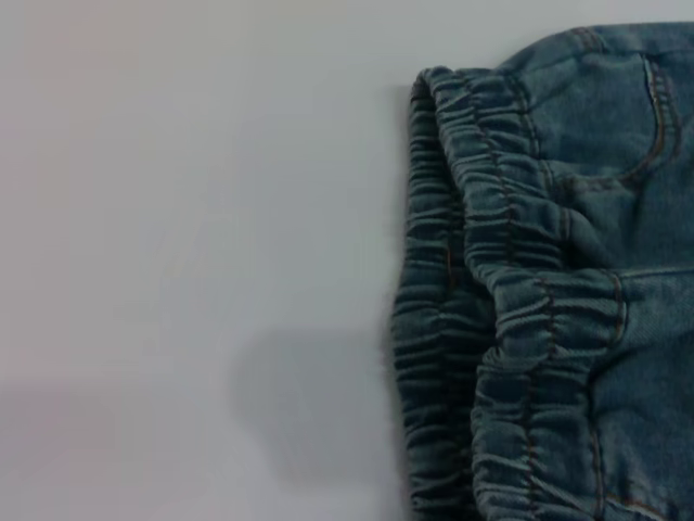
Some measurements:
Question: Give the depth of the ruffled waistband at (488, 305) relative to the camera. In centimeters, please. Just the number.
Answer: 24.7

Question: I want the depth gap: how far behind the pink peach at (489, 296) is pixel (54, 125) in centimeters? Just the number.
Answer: No pink peach in this image.

